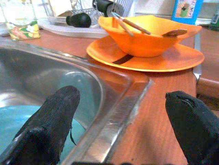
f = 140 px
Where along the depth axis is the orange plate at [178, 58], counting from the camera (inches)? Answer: 10.8 in
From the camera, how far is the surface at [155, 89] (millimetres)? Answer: 196 mm
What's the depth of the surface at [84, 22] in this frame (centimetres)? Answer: 39.7 cm
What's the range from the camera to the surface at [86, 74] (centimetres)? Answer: 23.9 cm
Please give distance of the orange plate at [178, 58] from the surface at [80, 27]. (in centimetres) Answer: 28.4 cm
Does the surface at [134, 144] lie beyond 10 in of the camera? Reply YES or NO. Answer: NO
